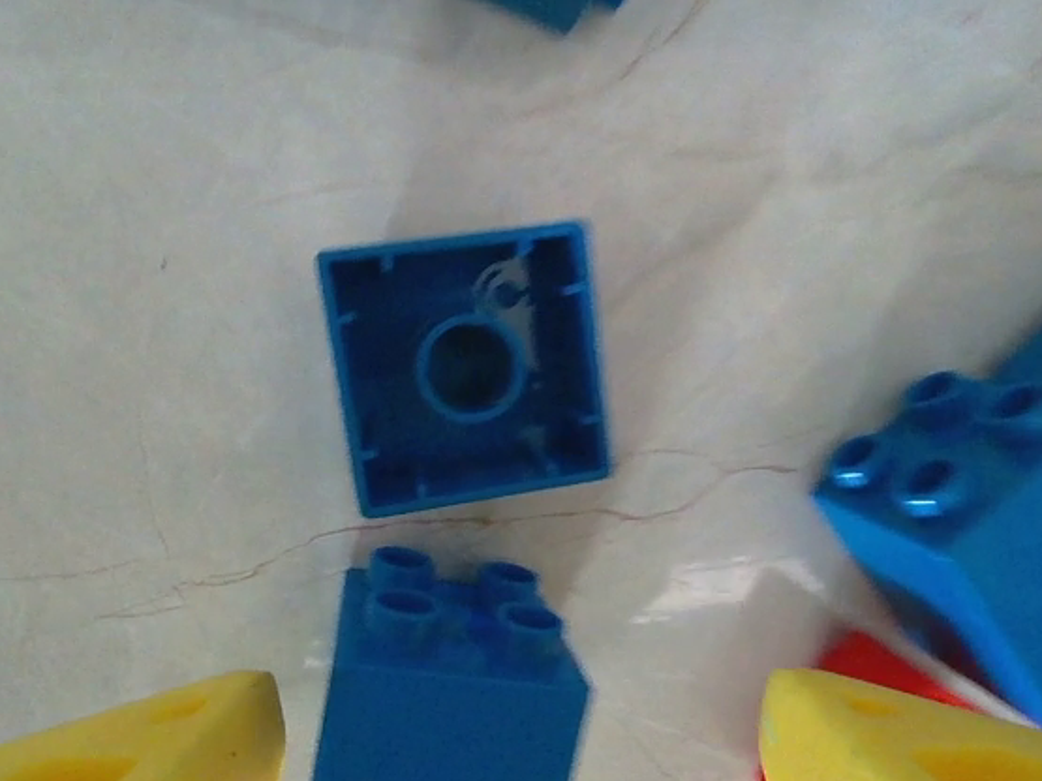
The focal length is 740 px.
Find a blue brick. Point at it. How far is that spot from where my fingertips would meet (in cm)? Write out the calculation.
Where the fingertips would meet: at (521, 709), depth ≈ 9.3 cm
Blue brick: at (457, 701), depth ≈ 8.5 cm
Forward = object depth − fingertip depth = 8.5 − 9.3 = -0.8 cm
Right of the fingertips ≈ -0.7 cm
Down from the fingertips ≈ -0.4 cm
Straight-line distance = √(forward² + right² + down²) = √((-0.8)² + (-0.7)² + (-0.4)²) = 1.1 cm
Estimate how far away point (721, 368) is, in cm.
11.7
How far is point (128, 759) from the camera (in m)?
0.07
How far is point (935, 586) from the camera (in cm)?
10.3
